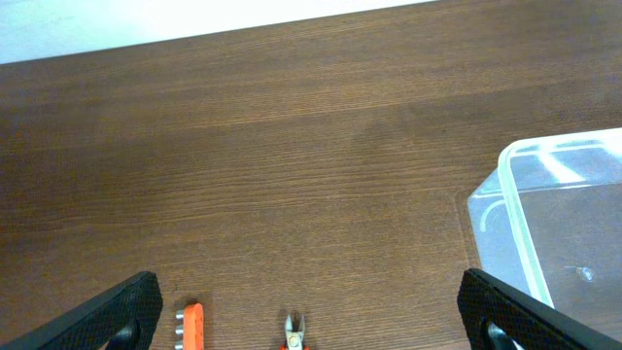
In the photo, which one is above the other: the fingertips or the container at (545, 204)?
In the photo, the container at (545, 204) is above the fingertips.
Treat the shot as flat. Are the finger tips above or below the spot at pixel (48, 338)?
The finger tips appear above the spot at pixel (48, 338) in the shot.
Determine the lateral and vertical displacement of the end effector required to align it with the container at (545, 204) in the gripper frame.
Move the gripper 22.3 cm to the right and 8.3 cm down.
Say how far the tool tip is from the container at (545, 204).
It measures 30.1 cm.
